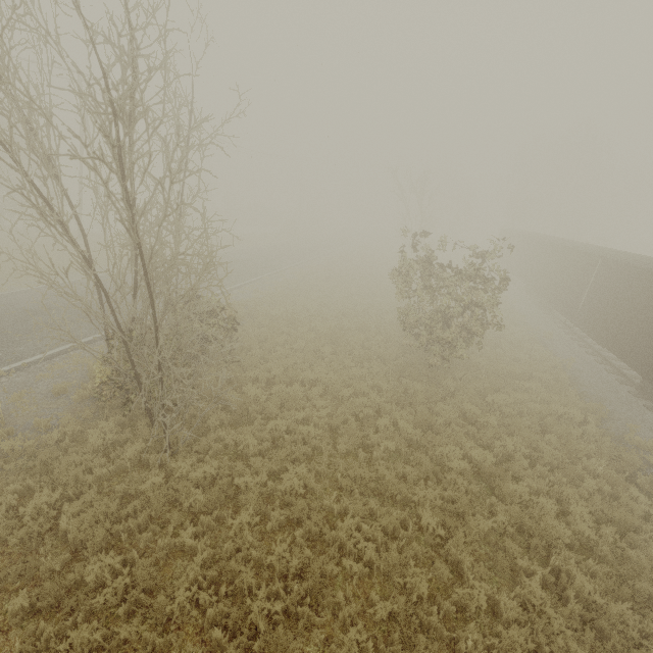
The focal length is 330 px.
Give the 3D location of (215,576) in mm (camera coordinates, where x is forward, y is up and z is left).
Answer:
(5785, -4438, 1962)

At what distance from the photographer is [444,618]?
571 centimetres

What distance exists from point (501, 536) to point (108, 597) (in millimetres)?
7665

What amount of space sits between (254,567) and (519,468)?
7.23m

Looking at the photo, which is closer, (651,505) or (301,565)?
(301,565)

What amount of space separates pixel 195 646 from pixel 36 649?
2.15m

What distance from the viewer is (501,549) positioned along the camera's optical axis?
7035mm

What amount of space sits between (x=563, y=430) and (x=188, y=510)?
442 inches

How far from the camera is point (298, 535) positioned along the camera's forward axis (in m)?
6.51

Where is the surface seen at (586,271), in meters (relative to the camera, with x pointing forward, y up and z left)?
(17.66, 2.95, -14.04)

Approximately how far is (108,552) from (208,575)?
1.99 meters

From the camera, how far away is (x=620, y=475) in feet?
30.8

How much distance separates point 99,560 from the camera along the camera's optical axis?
5.68m

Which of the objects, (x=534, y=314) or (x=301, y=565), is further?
(x=534, y=314)

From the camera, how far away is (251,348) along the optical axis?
1374 cm

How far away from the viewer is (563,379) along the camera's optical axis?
554 inches

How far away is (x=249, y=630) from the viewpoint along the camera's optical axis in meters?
5.23

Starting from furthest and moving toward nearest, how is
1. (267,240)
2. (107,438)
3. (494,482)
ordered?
(267,240) → (494,482) → (107,438)

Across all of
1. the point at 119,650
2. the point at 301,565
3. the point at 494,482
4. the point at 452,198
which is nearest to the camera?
the point at 119,650

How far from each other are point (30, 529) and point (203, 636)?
3.62m

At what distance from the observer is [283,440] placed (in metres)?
9.30

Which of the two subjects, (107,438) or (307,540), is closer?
(307,540)

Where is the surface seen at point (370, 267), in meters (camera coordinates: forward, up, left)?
(32.09, 5.77, -4.36)
